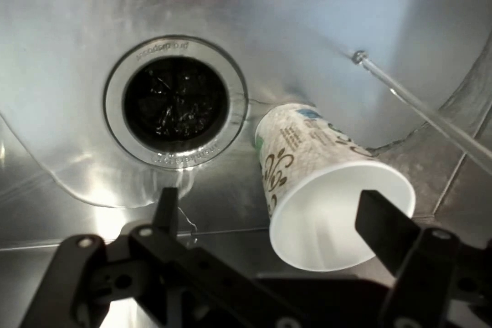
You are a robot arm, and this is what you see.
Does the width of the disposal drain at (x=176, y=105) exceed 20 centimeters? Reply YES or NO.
NO.
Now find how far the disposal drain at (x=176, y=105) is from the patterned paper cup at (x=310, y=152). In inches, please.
Measured point to point, the patterned paper cup at (x=310, y=152) and the disposal drain at (x=176, y=105) are 5.2 inches apart.
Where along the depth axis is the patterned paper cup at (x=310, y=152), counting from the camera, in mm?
The z-distance from the camera to the patterned paper cup at (x=310, y=152) is 203 millimeters.
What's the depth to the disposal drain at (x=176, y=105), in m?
Measured from the camera, the disposal drain at (x=176, y=105) is 0.290 meters away.
